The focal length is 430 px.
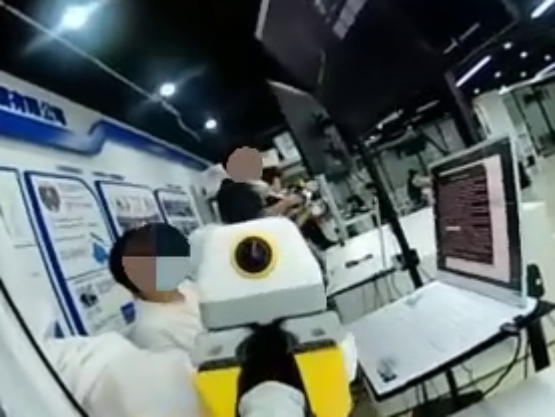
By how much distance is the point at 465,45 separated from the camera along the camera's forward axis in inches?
18.86

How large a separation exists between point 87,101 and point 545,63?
17.035 ft

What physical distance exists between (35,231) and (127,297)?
0.735 meters

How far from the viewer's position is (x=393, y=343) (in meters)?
0.633

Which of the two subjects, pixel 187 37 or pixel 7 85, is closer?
pixel 7 85

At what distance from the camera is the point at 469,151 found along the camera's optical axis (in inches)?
25.61

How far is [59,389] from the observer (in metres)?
0.275

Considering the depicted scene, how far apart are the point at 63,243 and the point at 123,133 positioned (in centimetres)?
152.3

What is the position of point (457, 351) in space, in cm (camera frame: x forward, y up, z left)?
(50.8, -18.9, -24.4)

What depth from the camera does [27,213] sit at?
72.22 inches

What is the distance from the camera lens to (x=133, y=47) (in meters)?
2.998

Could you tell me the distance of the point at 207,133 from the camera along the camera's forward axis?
185.45 inches

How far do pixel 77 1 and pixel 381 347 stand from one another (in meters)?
2.704

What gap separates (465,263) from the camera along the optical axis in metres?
0.705

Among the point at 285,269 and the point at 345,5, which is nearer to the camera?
the point at 285,269

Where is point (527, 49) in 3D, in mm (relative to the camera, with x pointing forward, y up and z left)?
(4415, 2091, -3155)

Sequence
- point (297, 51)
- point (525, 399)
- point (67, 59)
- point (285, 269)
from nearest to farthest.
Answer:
point (285, 269)
point (525, 399)
point (297, 51)
point (67, 59)

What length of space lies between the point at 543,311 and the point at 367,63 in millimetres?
489

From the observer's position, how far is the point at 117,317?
2167mm

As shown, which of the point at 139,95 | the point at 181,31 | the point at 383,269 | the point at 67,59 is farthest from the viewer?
the point at 139,95

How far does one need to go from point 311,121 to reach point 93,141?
185.9 cm

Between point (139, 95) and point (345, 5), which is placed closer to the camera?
point (345, 5)

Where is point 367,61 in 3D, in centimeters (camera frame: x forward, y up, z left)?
(68.4, 25.5, -15.3)
